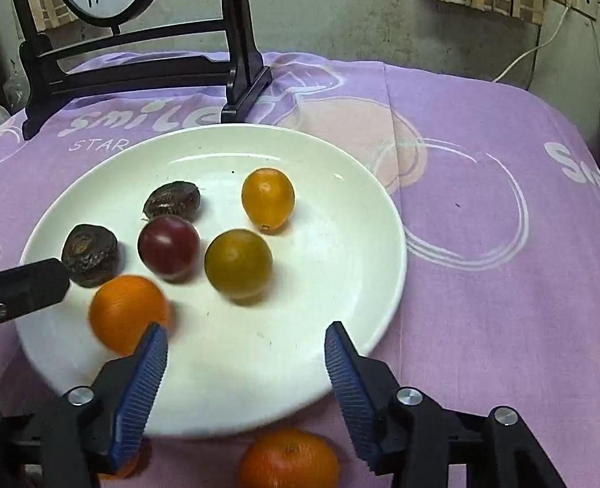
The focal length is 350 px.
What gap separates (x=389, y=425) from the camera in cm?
7.5

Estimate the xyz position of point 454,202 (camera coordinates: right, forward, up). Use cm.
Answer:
(12.3, 25.4, 3.2)

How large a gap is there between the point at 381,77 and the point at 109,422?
448 millimetres

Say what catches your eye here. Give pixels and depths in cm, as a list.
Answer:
- blurred orange fruit (128,312): 14.9 cm
- green-orange tomato (238,263): 17.5 cm
- white plate (302,365): 16.8 cm
- yellow tomato (268,198): 22.2 cm
- purple cloth (499,308): 19.2 cm
- dark red tomato (169,248): 18.8 cm

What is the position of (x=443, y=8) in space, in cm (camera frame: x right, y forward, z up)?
(41.4, 72.2, 62.0)

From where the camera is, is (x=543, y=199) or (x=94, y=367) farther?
(x=543, y=199)

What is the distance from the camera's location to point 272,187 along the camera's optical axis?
0.728ft

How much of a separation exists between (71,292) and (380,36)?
964 mm

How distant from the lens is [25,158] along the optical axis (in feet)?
1.078

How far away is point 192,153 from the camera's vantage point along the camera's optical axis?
0.286 m

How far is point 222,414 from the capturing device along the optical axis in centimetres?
13.8

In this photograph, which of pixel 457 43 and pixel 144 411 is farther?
pixel 457 43

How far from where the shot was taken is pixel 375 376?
9.2 centimetres

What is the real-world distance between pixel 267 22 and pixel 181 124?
2.356ft

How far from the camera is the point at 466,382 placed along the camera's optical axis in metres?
0.164

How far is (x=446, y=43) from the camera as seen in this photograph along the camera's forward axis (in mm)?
793

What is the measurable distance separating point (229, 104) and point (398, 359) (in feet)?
0.973

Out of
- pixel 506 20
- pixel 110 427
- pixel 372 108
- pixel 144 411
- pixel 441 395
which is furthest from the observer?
pixel 506 20
